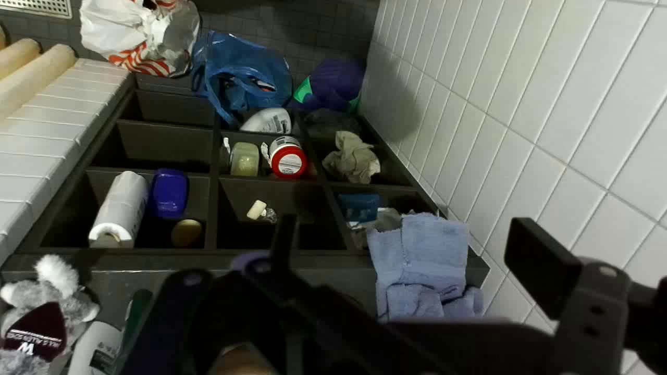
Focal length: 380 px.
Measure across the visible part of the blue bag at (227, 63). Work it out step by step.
Real size ≈ 31.2 cm
Edge pixels: (202, 38), (270, 107)
Apparent size = √((270 − 202)² + (107 − 38)²) = 97 px
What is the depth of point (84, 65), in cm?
116.3
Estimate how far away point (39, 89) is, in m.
0.936
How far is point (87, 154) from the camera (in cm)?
79.7
